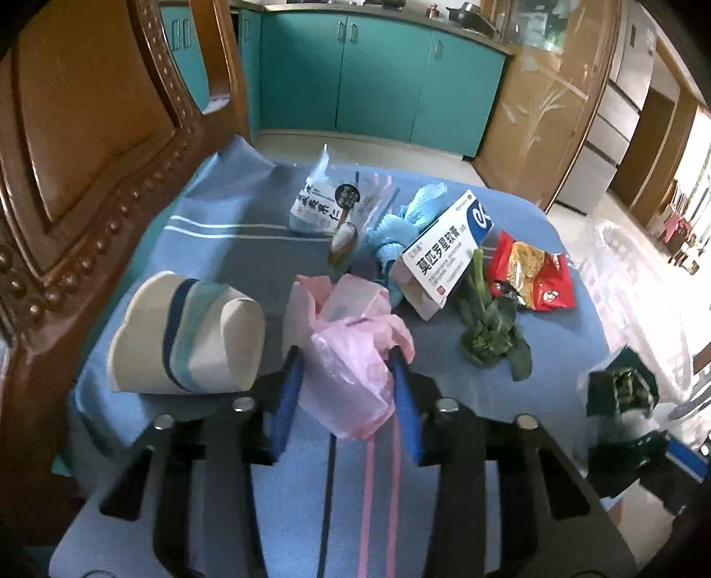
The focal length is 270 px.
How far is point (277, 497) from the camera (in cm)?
10.7
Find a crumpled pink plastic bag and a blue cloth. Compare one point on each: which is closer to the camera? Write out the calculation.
Crumpled pink plastic bag: at (351, 351), depth ≈ 10.3 cm
Blue cloth: at (240, 249), depth ≈ 21.3 cm
Comparison: 10.3 < 21.3
Answer: crumpled pink plastic bag
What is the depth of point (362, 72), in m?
1.059
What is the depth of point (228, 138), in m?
0.225
